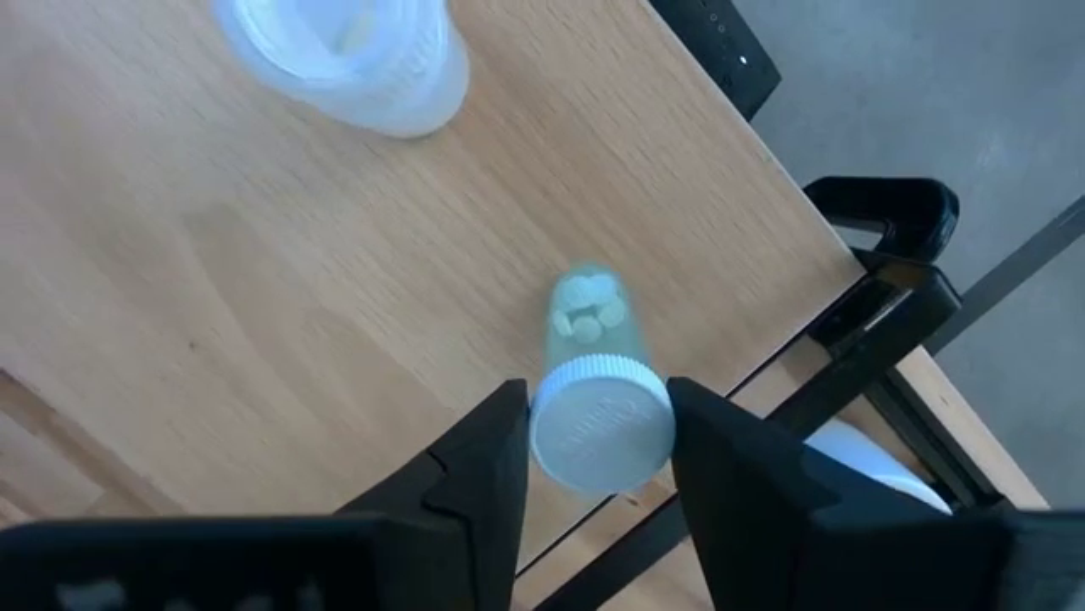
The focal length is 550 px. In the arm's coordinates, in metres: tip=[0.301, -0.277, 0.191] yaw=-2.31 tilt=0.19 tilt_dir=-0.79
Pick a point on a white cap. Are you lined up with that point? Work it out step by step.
White cap: pixel (592, 399)
Spot straight below the gripper: (605, 398)
Offset right in the picture ≈ -0.003 m
Offset up in the picture ≈ 0.005 m
Picture right, in the arm's axes = (cos(yaw), sin(yaw)) = (cos(-2.31), sin(-2.31)) = (-0.674, -0.739)
Picture up, in the arm's axes = (-sin(yaw), cos(yaw)) = (0.739, -0.674)
Move = offset right × picture right + offset up × picture up = -0.003 × (-0.674, -0.739) + 0.005 × (0.739, -0.674) = (0.006, -0.001) m
Target = tip + move = (0.301, -0.277) + (0.006, -0.001) = (0.307, -0.278) m
Distance to move = √(0.006² + (-0.001)²) = 0.006 m
Lined up (within 0.02 m)? 0.006 < 0.02, so yes
